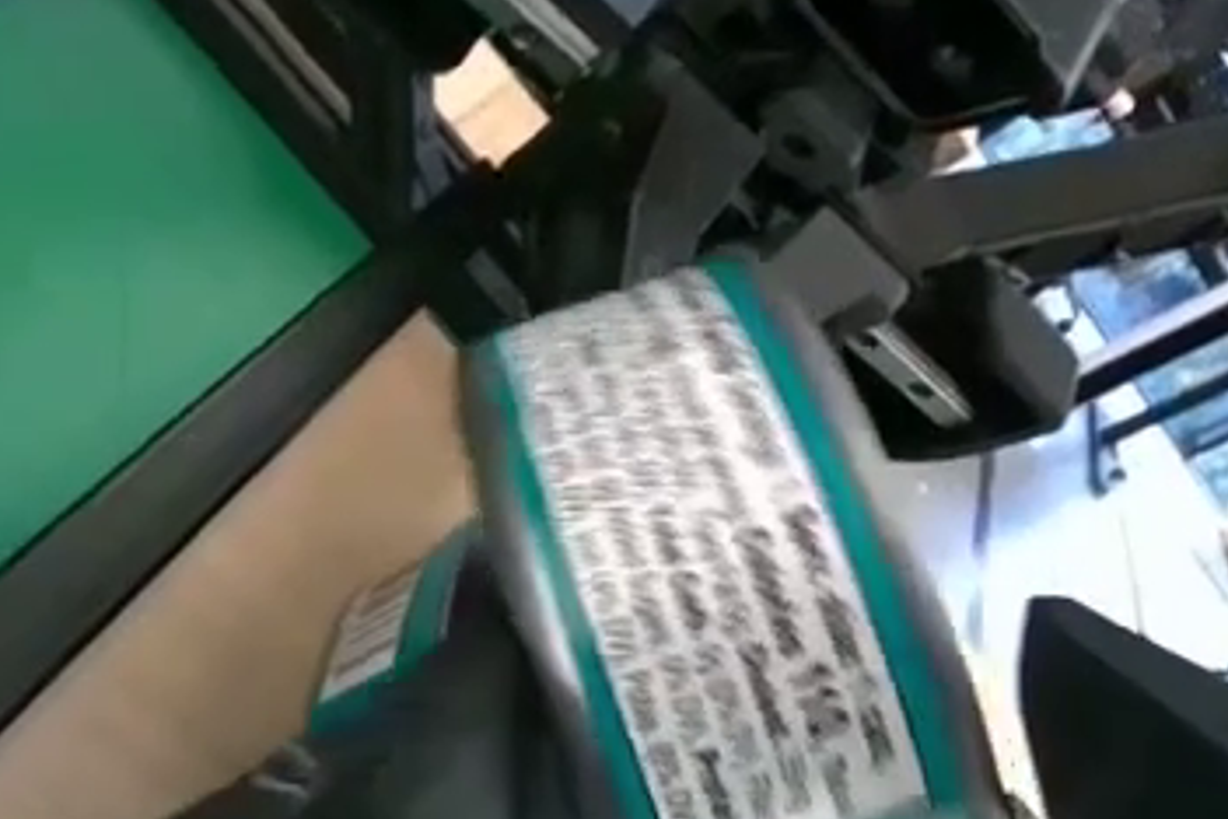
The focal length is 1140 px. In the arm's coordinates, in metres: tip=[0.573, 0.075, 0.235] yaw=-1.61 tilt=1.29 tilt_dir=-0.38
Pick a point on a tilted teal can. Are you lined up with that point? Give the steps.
Tilted teal can: at (704, 649)
Going straight down, the gripper lands: below the image
Gap right in the image ≈ -0.017 m
Gap up in the image ≈ -0.009 m (as if seen from straight overhead; perspective puts the point's pixel above the landing spot)
Image right, in the arm's axes = (cos(yaw), sin(yaw)) = (cos(-1.61), sin(-1.61)) = (-0.039, -0.999)
Image up, in the arm's axes = (-sin(yaw), cos(yaw)) = (0.999, -0.039)
Move = gap right · image right + gap up · image up = -0.017 · (-0.039, -0.999) + (-0.009) · (0.999, -0.039) = (-0.008, 0.017) m
New position = tip + move = (0.573, 0.075) + (-0.008, 0.017) = (0.565, 0.092) m
Length of the move = √((-0.008)² + 0.017²) = 0.019 m
Lined up (within 0.02 m)? 0.019 < 0.02, so yes
